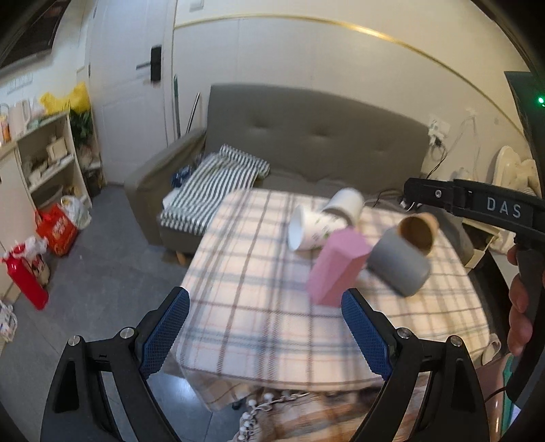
Prompt: Of the spot at (202, 329) and the grey cup at (398, 263), which one is farther from the camera? Answer in a sentence.
Response: The grey cup at (398, 263) is the farther one.

Prompt: What depth would a depth sensor at the camera report for the spot at (202, 152)? (Unit: inches) Roughly is fine. Tell me briefly.
Response: Roughly 40 in.

Prompt: Of the two, the spot at (232, 397) and the spot at (299, 155), which one is farther back? Answer in a sentence.
Response: That would be the spot at (299, 155).

